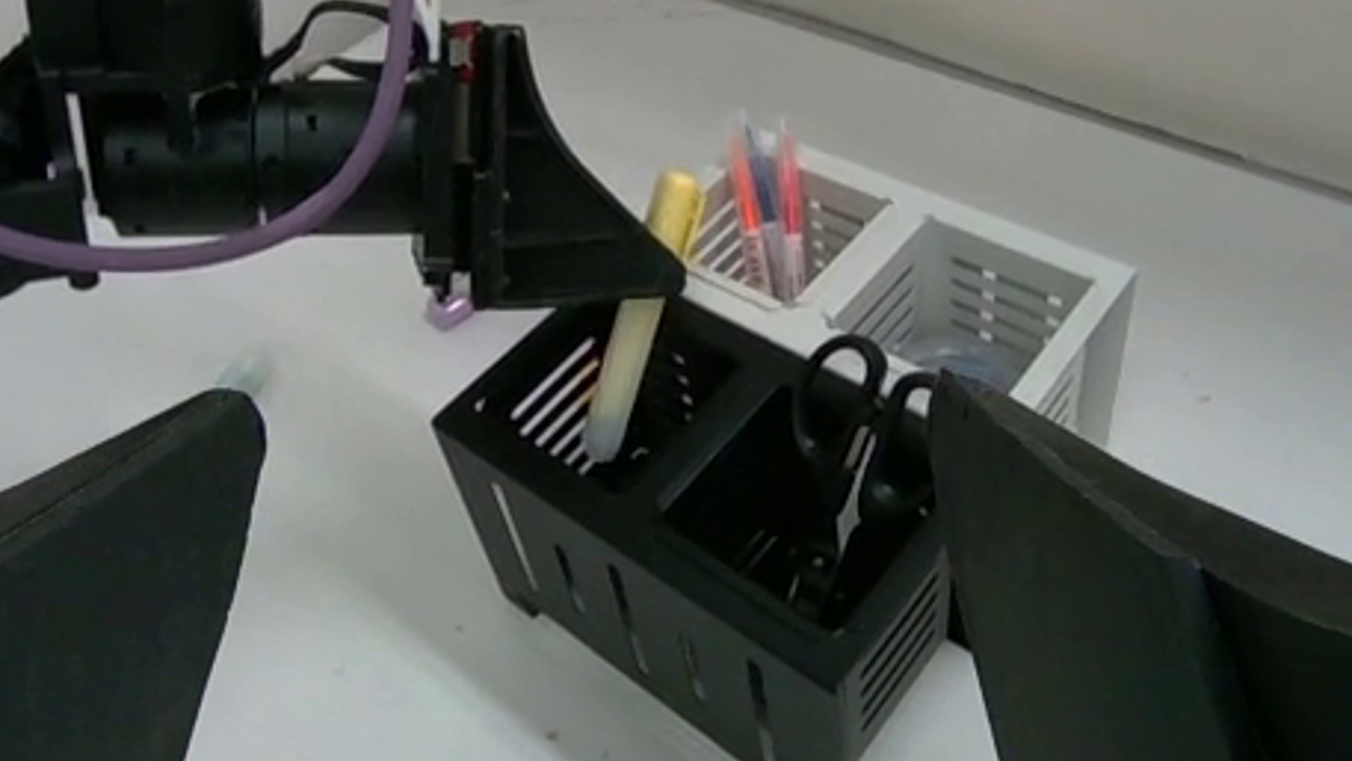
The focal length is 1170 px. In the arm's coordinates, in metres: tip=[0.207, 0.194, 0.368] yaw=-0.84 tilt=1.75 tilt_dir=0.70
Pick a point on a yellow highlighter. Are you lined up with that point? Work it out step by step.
Yellow highlighter: at (676, 205)
Spot straight below the gripper: below the image
Error right in the image: about -0.003 m
Error up in the image: about 0.257 m
Image right, in the arm's axes = (cos(yaw), sin(yaw)) = (cos(-0.84), sin(-0.84)) = (0.667, -0.745)
Image up, in the arm's axes = (-sin(yaw), cos(yaw)) = (0.745, 0.667)
Move = error right * image right + error up * image up = -0.003 * (0.667, -0.745) + 0.257 * (0.745, 0.667) = (0.189, 0.174) m
Target = tip + move = (0.207, 0.194) + (0.189, 0.174) = (0.396, 0.368) m
Length of the move = sqrt(0.189^2 + 0.174^2) = 0.257 m
Lined up (within 0.02 m)? 0.257 >= 0.02, so no
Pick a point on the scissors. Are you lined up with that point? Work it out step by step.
Scissors: at (868, 498)
Spot straight below the gripper: below the image
Error right in the image: about 0.052 m
Error up in the image: about 0.157 m
Image right, in the arm's axes = (cos(yaw), sin(yaw)) = (cos(-0.84), sin(-0.84)) = (0.667, -0.745)
Image up, in the arm's axes = (-sin(yaw), cos(yaw)) = (0.745, 0.667)
Move = error right * image right + error up * image up = 0.052 * (0.667, -0.745) + 0.157 * (0.745, 0.667) = (0.152, 0.066) m
Target = tip + move = (0.207, 0.194) + (0.152, 0.066) = (0.359, 0.260) m
Length of the move = sqrt(0.152^2 + 0.066^2) = 0.166 m
Lined up (within 0.02 m)? 0.166 >= 0.02, so no
